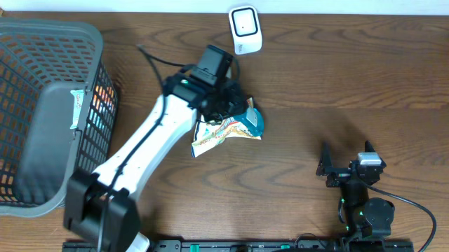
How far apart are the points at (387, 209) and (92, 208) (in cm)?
51.4
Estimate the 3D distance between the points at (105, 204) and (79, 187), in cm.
7.3
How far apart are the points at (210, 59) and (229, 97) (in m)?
0.120
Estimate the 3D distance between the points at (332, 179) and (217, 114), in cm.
29.1
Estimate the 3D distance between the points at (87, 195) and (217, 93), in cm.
30.2
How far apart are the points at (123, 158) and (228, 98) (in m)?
0.291
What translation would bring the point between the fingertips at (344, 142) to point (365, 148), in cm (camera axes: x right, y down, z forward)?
4.8, 1.3, -0.4
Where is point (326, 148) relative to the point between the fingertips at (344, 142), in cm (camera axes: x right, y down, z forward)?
-5.0, 1.2, -2.1
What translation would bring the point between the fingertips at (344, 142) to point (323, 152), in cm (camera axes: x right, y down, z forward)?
-5.3, 2.3, -0.4
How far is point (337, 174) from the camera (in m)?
0.694
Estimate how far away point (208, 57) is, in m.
0.584
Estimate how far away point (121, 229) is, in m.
0.423
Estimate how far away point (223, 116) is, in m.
0.710
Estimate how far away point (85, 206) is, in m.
0.463
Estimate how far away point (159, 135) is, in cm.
48.2
